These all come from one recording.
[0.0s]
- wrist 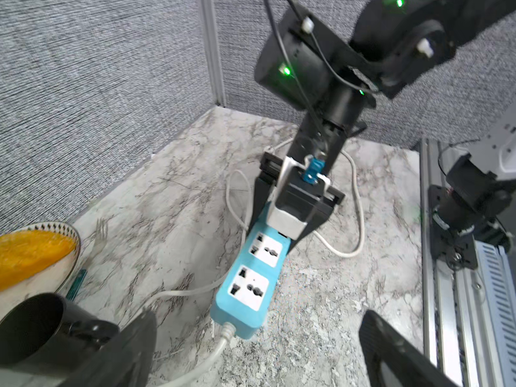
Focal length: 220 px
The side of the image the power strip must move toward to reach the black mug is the left.
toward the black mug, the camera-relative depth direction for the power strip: farther
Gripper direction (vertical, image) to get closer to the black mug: down.
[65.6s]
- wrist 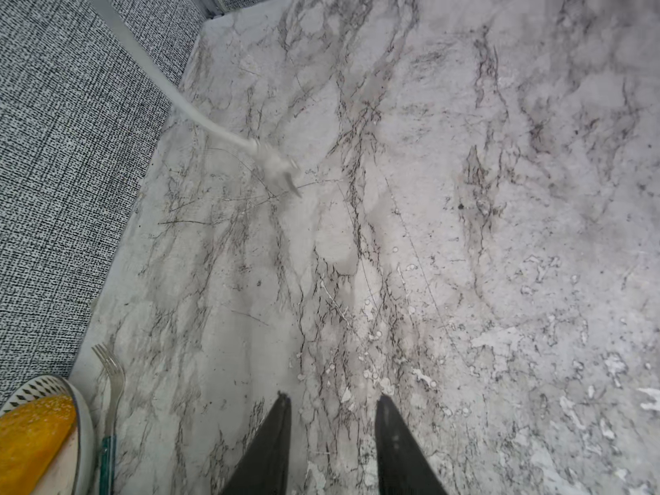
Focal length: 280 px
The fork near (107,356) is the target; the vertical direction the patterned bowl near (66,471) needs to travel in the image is up.
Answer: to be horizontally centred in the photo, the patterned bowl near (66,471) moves right.
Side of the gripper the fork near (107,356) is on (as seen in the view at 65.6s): left
